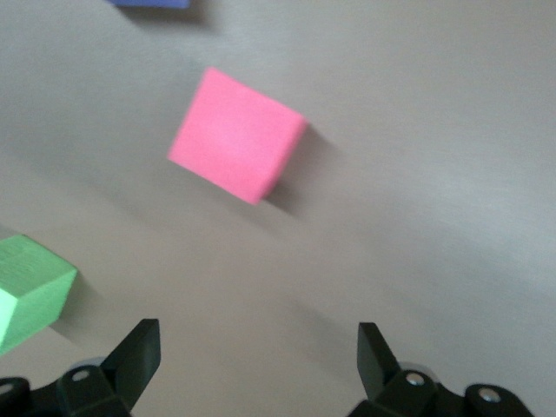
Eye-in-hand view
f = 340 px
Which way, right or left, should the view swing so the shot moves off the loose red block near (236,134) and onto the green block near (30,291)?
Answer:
left
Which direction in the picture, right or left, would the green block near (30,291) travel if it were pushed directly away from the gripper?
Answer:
left
